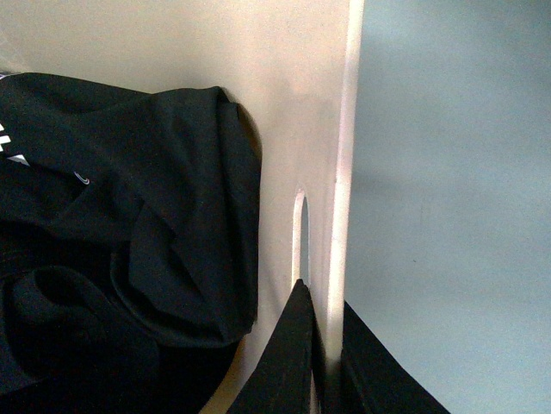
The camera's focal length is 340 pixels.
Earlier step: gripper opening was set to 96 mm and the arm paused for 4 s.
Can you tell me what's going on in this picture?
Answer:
A black gripper is at the slotted edge of a pale container holding dark cloth, with a plain bluish-grey surface to the right.
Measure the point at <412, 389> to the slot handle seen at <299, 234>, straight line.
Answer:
7.0 cm
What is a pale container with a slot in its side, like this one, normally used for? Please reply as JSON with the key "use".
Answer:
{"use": "storing and carrying things"}
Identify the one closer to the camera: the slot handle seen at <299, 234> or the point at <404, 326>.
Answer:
the slot handle seen at <299, 234>
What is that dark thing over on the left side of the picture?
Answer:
It is a crumpled piece of black fabric.
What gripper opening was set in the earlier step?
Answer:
96 mm
